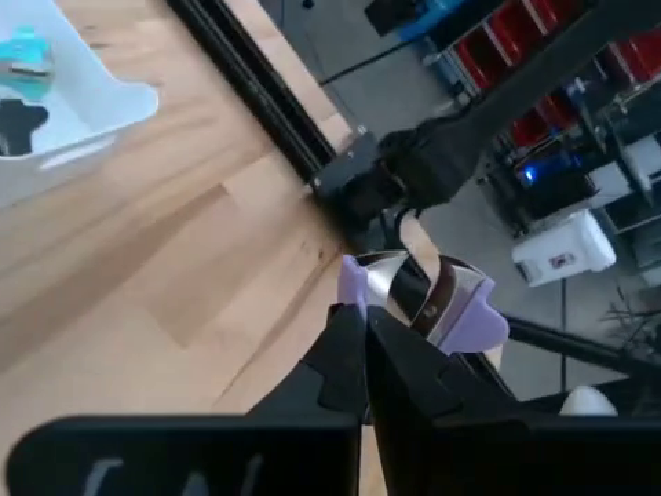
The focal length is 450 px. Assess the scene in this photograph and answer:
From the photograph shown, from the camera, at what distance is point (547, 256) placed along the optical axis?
3.506 meters

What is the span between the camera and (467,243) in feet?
10.236

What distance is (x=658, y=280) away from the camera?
4.582 meters

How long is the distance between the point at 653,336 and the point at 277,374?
5280mm

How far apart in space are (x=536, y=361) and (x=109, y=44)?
10.809 feet

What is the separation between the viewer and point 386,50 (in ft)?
11.547

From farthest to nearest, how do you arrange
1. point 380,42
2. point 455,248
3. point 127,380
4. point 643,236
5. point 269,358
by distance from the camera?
1. point 643,236
2. point 380,42
3. point 455,248
4. point 269,358
5. point 127,380

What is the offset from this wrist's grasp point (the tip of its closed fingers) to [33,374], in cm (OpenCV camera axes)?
(-18.7, 5.6, 15.3)

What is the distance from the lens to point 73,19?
39.8cm

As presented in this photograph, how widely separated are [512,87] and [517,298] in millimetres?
3203

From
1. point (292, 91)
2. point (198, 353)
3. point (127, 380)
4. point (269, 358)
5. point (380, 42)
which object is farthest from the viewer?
point (380, 42)

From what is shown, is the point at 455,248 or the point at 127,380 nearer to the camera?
the point at 127,380

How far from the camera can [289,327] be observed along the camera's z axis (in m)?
0.428

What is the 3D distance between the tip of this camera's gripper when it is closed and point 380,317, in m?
0.014

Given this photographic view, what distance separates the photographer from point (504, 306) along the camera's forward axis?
3129 mm

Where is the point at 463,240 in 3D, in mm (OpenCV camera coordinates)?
(915, -52, 3085)

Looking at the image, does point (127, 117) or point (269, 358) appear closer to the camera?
point (127, 117)

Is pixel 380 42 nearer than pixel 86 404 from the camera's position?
No

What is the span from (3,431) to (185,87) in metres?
0.353

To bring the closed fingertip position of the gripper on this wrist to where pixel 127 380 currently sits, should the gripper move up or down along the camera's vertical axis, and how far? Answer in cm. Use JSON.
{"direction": "down", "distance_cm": 7.1}

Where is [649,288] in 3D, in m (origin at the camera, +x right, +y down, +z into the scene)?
(3.337, 0.426, 4.662)

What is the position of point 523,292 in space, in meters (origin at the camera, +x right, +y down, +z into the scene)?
(1.525, 0.353, 3.520)

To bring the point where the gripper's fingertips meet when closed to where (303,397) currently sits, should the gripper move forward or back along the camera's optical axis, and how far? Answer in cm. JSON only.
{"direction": "back", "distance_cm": 4.6}

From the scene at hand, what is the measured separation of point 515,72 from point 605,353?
1.052ft

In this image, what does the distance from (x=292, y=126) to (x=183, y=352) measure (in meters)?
0.327

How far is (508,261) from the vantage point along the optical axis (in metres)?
3.561

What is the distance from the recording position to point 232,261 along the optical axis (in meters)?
0.411
